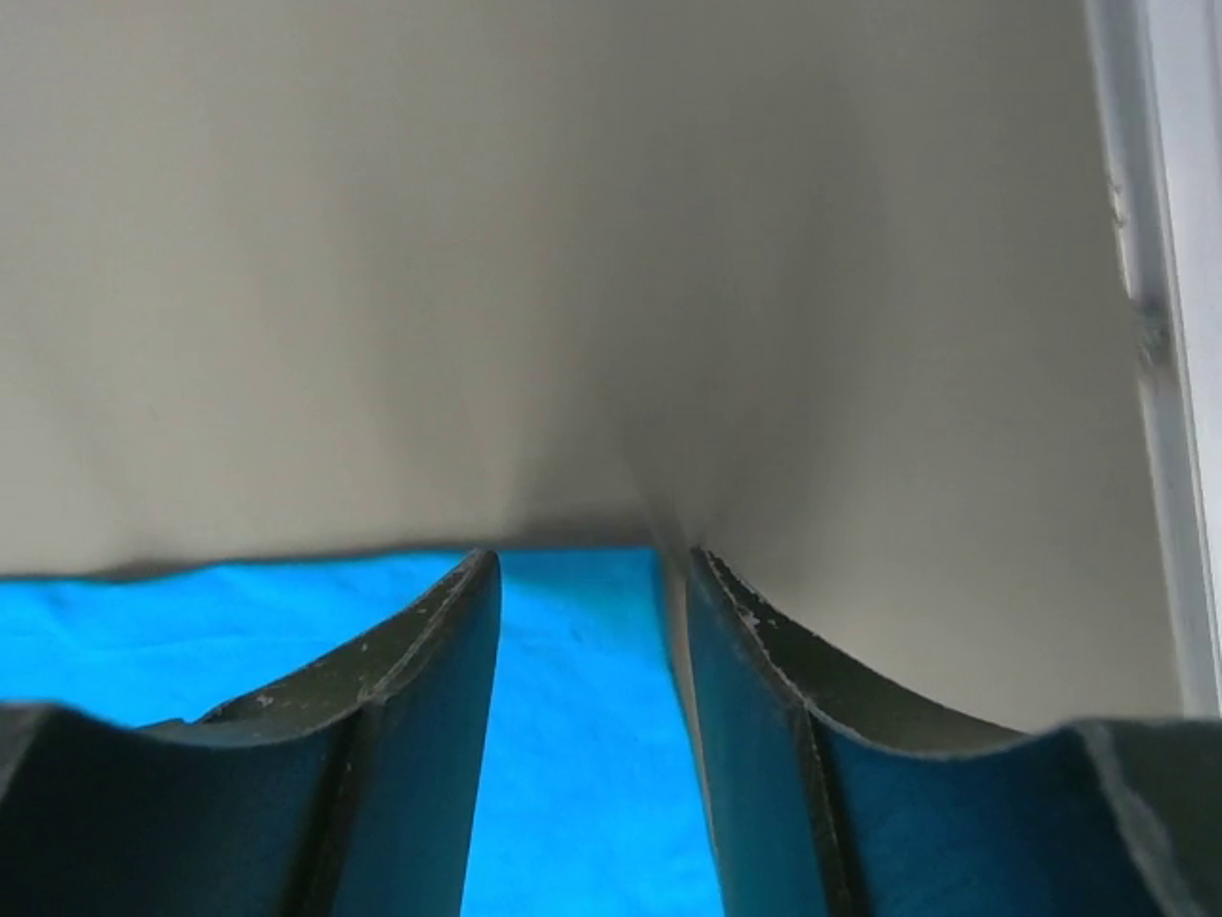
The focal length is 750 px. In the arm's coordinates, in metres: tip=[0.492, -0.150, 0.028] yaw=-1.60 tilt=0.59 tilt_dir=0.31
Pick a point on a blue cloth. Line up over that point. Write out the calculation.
Blue cloth: pixel (587, 810)
Going straight down, the gripper lands at: (602, 546)
Gap right in the image ≈ -0.004 m
Gap up in the image ≈ -0.073 m
Image right, in the arm's axes = (cos(yaw), sin(yaw)) = (cos(-1.60), sin(-1.60)) = (-0.029, -1.000)
Image up, in the arm's axes = (-sin(yaw), cos(yaw)) = (1.000, -0.029)
Move = gap right × image right + gap up × image up = -0.004 × (-0.029, -1.000) + (-0.073) × (1.000, -0.029) = (-0.073, 0.006) m
Goal = tip + move = (0.492, -0.150) + (-0.073, 0.006) = (0.419, -0.144) m
Length of the move = √((-0.073)² + 0.006²) = 0.073 m
Lined up before moving (within 0.02 m)? 0.073 ≥ 0.02, so no
